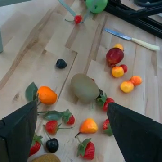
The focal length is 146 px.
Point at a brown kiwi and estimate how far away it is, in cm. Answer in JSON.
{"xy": [85, 86], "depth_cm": 32.0}
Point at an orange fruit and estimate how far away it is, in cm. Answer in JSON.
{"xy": [47, 95], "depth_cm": 28.6}
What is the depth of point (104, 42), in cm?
47.2
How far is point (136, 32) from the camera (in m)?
0.555
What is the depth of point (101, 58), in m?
0.432
